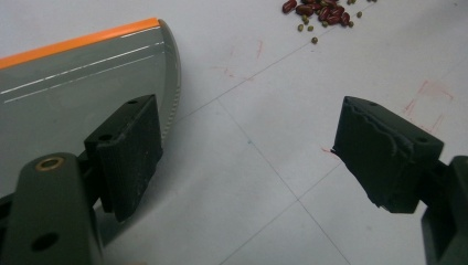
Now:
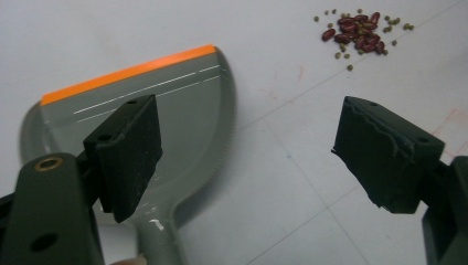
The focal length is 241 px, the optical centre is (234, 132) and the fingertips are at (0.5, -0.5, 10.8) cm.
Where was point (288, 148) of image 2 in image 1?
[248, 132]
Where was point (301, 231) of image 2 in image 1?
[269, 229]
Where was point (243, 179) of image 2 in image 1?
[194, 172]
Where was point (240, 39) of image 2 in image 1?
[188, 11]
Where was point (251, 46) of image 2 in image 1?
[201, 20]
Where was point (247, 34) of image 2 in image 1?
[197, 7]
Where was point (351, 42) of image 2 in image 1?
[314, 14]
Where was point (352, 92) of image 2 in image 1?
[318, 66]
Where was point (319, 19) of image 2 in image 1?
out of view
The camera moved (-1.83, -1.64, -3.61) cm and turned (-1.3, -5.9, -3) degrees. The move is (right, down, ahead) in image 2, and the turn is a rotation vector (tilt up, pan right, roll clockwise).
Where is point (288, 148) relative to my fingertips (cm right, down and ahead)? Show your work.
Match in image 1: (248, 132)
Lens distortion: small
With the camera's turn undone = (248, 132) rotated by (1.3, 5.9, 3) degrees = (273, 128)
Parallax in y = 128 - 148 = -20 px
Pixels from centre = 128 - 132 = -4 px
Depth = (focal length × move down - pixels from centre × move ahead) / parallax = (241 × (-1.64) - (-4) × (-3.61)) / (-20) = (-395.24 - 14.44) / (-20) = -409.68 / (-20) = 20.5 cm
Right of the camera = (x - centre x) × depth / focal length = (288 - 234) × 20.5 / 241 = 4.6 cm
Down from the camera = (y - centre y) × depth / focal length = (148 - 132) × 20.5 / 241 = 1.4 cm
Offset = (right, down, depth) - fingertips = (4.6, 1.4, 20.5) - (0.5, -0.5, 10.8) = (4.1, 1.9, 9.7) cm
Between the fingers? no
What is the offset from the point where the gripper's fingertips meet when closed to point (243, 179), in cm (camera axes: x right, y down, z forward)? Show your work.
Match in image 1: (194, 172)
Lens distortion: small
With the camera's turn undone = (194, 172) rotated by (1.3, 5.9, 3) degrees = (217, 164)
Parallax in x = 217 - 243 = -26 px
Pixels from centre = 217 - 234 = -17 px
Depth = (focal length × move right - pixels from centre × move ahead) / parallax = (241 × (-1.83) - (-17) × (-3.61)) / (-26) = (-441.03 - 61.37) / (-26) = -502.4 / (-26) = 19.3 cm
Right of the camera = (x - centre x) × depth / focal length = (243 - 234) × 19.3 / 241 = 0.7 cm
Down from the camera = (y - centre y) × depth / focal length = (179 - 132) × 19.3 / 241 = 3.8 cm
Offset = (right, down, depth) - fingertips = (0.7, 3.8, 19.3) - (0.5, -0.5, 10.8) = (0.2, 4.3, 8.5) cm
Between the fingers? no
